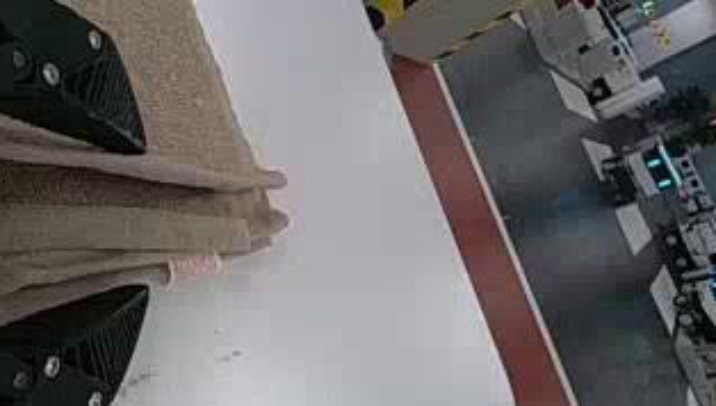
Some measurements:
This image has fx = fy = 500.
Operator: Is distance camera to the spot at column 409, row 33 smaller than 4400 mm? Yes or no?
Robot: yes
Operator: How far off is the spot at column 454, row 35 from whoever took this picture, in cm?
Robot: 270.1 cm
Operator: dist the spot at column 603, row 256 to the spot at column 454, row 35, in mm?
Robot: 2937 mm
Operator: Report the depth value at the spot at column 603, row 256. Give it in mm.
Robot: 4648 mm
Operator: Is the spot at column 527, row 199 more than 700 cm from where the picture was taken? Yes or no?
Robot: no
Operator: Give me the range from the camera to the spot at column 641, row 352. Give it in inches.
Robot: 171.9 in
